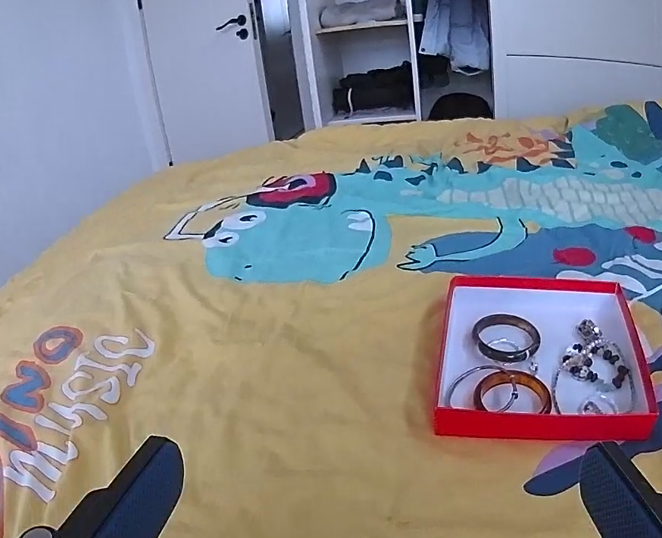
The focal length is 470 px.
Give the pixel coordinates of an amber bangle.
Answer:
(513, 391)

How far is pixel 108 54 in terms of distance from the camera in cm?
211.7

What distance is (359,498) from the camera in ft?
1.137

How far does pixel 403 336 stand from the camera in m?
0.518

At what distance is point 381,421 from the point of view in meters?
0.420

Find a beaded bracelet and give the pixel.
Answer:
(593,364)

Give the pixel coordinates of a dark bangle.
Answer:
[506,336]

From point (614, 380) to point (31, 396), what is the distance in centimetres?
69.5

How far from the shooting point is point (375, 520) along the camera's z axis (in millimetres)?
325

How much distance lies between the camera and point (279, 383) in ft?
1.611

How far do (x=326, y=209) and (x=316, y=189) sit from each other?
0.111 m

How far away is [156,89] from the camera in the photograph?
92.41 inches

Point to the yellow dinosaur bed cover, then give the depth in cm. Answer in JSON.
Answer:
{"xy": [296, 473], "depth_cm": 38.1}

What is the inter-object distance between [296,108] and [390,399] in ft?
6.472

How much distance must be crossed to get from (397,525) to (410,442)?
3.45 inches

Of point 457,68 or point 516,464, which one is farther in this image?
point 457,68

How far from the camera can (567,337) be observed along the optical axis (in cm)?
46.5

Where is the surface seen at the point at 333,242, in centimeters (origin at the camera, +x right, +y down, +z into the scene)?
(0.4, -4.3, 75.5)

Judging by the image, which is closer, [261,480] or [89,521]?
[89,521]

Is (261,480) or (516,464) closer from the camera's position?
(516,464)

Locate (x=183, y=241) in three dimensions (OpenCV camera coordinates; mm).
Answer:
(-279, -55, 855)
